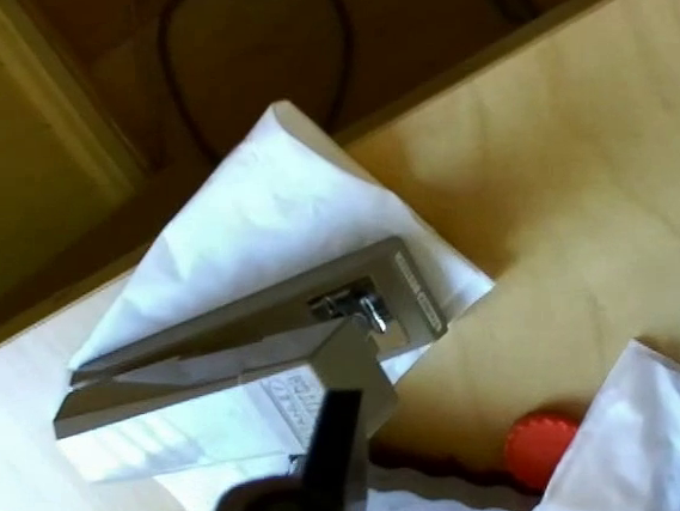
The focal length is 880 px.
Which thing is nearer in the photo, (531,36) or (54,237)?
(531,36)

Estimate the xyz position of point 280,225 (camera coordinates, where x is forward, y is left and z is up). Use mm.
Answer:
(287, 19, 9)

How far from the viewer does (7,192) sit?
1018mm

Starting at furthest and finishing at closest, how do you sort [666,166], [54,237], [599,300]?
[54,237], [599,300], [666,166]

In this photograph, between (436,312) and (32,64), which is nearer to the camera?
(436,312)

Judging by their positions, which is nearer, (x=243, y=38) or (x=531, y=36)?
(x=531, y=36)

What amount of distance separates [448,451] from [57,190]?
0.863 metres

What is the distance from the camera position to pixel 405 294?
0.285m

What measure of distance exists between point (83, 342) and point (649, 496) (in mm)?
215

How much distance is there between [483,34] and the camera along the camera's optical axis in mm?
987

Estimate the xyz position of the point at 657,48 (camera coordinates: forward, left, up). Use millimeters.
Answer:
(241, -89, 58)

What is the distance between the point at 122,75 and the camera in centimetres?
114.7

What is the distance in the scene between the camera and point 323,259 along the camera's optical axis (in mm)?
294

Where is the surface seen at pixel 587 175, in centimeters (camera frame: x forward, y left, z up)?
(26.1, -7.5, 2.4)

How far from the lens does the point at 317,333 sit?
0.253 m

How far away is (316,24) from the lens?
3.414ft

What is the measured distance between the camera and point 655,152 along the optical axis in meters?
0.253

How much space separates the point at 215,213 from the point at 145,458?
3.27 inches

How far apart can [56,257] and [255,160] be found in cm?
81.7

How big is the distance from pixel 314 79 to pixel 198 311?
2.573 feet

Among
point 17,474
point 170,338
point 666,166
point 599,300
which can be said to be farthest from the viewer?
point 17,474

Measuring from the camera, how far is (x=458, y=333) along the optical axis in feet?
0.972

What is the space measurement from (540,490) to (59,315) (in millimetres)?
188
